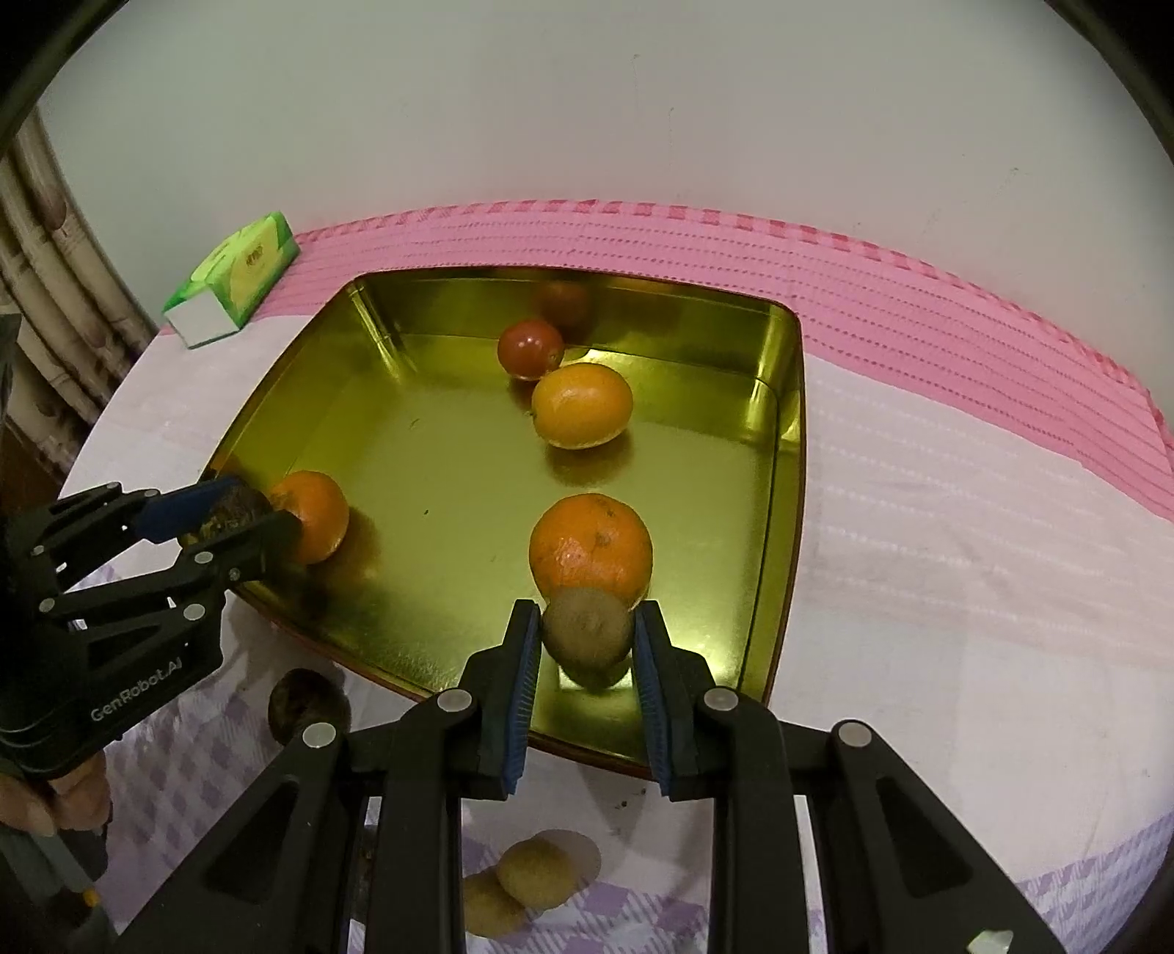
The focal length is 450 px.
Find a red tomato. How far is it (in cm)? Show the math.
Location: (527, 349)
Opposite edges: (502, 365), (558, 332)
Size in pixels = √((558 - 502)² + (365 - 332)²) = 65 px
Real size ≈ 3.0 cm
Depth = focal length × real size / size in pixels = 450 × 3.0 / 65 = 20.8 cm
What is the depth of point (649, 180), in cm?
28.3
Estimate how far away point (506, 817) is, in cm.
12.4
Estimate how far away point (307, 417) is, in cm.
21.1
